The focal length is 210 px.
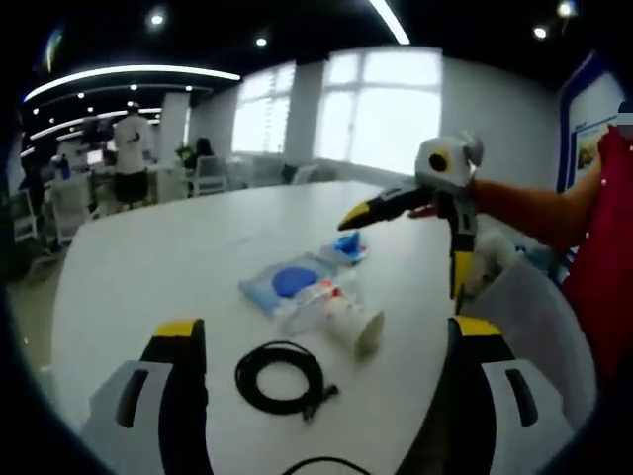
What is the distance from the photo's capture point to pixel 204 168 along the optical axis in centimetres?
232.4

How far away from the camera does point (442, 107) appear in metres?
1.871

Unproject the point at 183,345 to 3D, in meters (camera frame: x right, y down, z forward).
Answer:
(-0.062, 0.050, 0.067)

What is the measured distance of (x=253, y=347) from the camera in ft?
0.853

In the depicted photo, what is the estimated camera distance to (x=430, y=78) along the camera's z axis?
1818 mm

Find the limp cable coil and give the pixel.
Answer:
(281, 375)

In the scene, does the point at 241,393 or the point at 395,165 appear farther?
the point at 395,165

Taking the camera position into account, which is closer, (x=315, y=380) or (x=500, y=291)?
(x=315, y=380)

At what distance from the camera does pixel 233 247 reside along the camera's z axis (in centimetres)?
53.3

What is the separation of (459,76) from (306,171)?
224.8cm

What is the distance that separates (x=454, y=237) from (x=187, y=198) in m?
3.242

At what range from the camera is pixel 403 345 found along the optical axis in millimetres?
292

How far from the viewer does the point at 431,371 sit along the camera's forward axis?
0.779 feet

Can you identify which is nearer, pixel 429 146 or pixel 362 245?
pixel 429 146

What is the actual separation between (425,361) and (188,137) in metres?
7.210

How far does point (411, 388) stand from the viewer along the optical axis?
8.38 inches

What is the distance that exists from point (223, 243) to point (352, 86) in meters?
2.913

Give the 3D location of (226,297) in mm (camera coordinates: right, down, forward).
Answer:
(-183, 121, 351)
